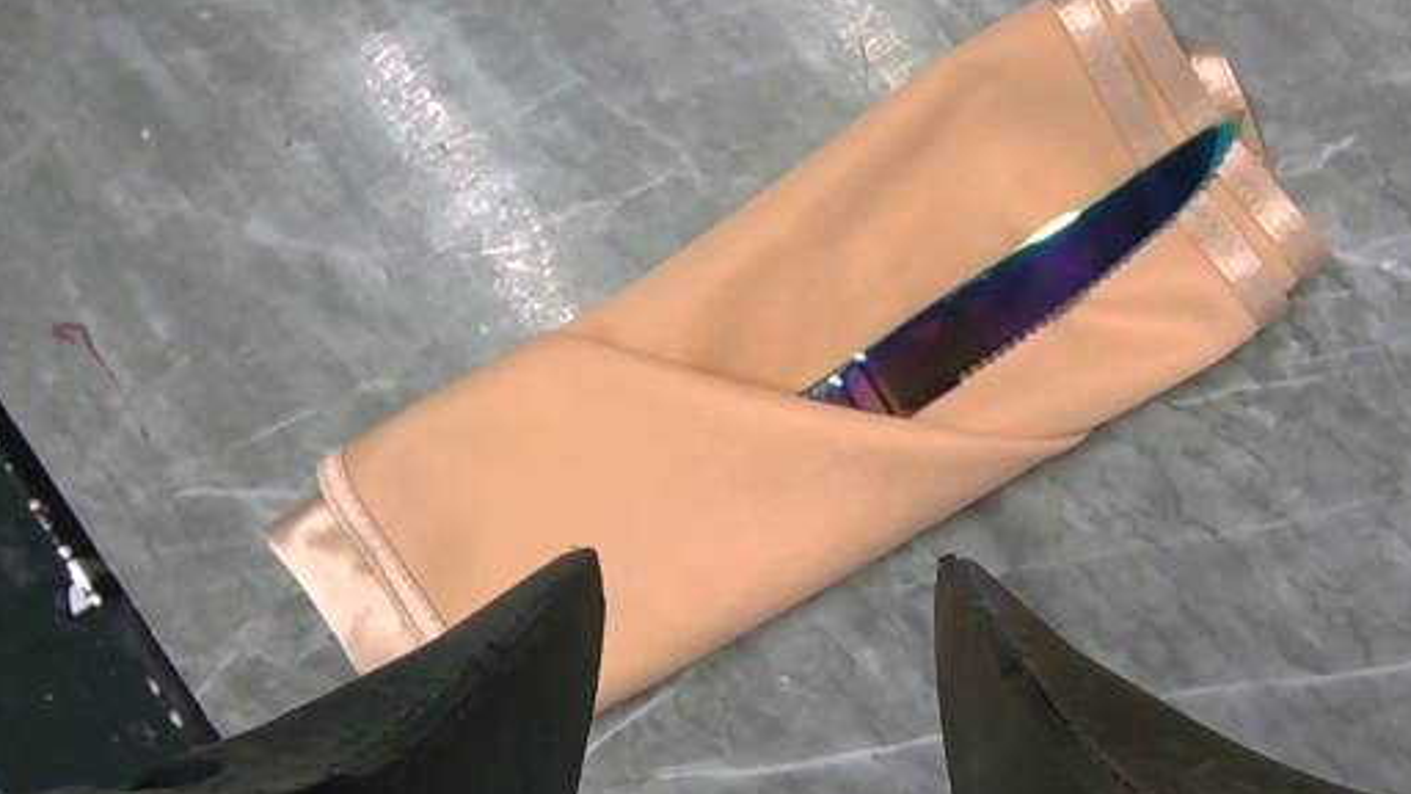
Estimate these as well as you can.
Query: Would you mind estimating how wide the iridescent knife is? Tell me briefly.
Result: In reality, the iridescent knife is 1.8 centimeters wide.
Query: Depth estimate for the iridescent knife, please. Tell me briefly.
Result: Looking through the camera, the iridescent knife is about 25.5 centimeters away.
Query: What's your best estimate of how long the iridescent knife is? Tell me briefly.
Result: In real life, the iridescent knife is about 10.3 centimeters long.
